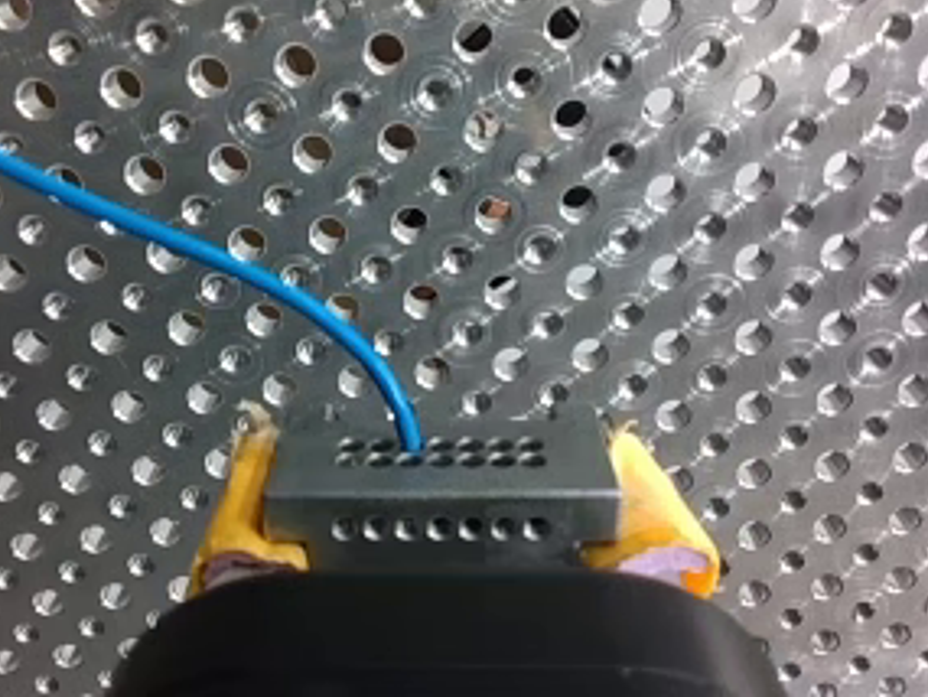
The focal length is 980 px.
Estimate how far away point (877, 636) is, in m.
0.284
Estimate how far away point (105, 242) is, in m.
0.239
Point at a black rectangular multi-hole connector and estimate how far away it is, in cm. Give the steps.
Location: (493, 499)
Endpoints: (267, 498), (615, 484)
Apparent size = sqrt((615 - 267)^2 + (498 - 484)^2) = 348 px
True size ≈ 4.2 cm
Distance = focal length * true size / apparent size = 980 * 4.2 / 348 = 11.8 cm
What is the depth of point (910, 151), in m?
0.225
